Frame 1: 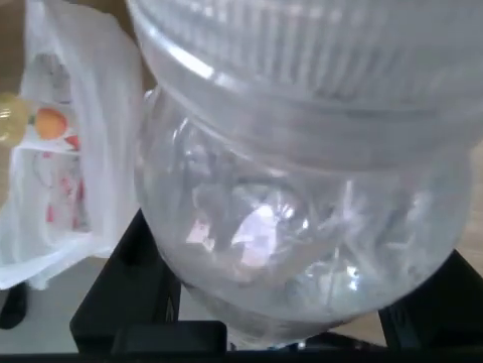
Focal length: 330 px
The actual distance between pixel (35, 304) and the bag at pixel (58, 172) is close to 1.628 m.
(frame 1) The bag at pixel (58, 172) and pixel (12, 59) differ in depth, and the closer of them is the bag at pixel (58, 172).
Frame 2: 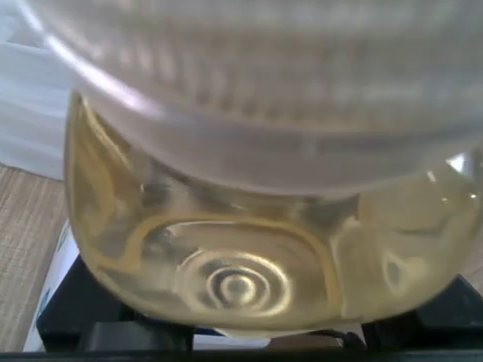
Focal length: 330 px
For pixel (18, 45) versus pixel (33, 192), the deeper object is pixel (33, 192).
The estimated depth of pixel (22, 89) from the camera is 0.203 m.
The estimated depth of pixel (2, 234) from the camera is 0.204 m.
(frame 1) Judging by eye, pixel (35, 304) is 1.734 m from the camera.
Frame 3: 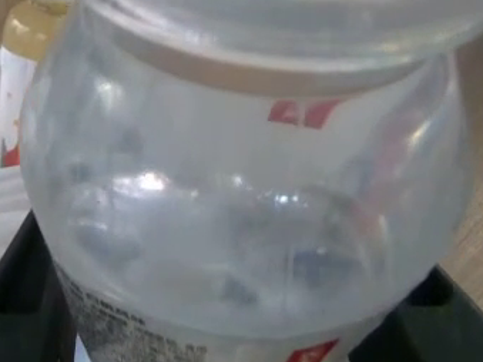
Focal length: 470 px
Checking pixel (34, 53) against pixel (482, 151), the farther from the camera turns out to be pixel (482, 151).
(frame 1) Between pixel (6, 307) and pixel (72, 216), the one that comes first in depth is pixel (72, 216).
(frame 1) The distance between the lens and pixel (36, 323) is 1.711 m.
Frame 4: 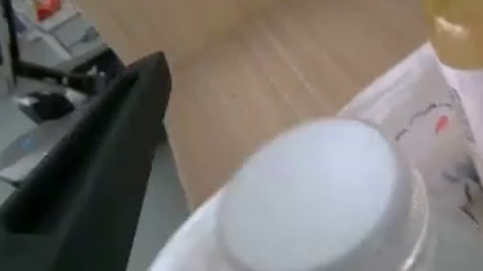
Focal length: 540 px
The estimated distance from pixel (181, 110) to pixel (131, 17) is 0.112 m.
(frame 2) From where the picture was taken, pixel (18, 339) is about 0.176 m away.
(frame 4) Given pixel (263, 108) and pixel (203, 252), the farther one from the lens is pixel (263, 108).
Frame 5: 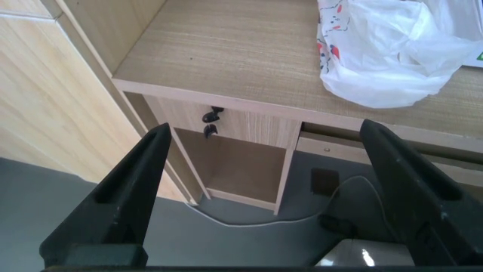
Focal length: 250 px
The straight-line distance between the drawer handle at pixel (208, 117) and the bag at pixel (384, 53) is 0.274 m.
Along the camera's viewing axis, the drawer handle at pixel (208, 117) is 0.430 m out.
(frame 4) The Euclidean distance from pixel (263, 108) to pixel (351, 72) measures 0.089 m.
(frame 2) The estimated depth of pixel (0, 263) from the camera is 0.193 m.
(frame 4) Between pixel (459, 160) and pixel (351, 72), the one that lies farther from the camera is pixel (351, 72).
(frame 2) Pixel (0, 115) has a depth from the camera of 0.209 m.
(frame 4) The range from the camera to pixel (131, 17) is 0.580 m.
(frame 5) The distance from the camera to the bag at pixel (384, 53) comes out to 0.276 m.
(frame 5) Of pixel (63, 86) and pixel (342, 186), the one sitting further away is pixel (342, 186).
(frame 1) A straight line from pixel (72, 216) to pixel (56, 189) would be 0.053 m long.
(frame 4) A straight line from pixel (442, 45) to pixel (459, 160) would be 0.102 m long.
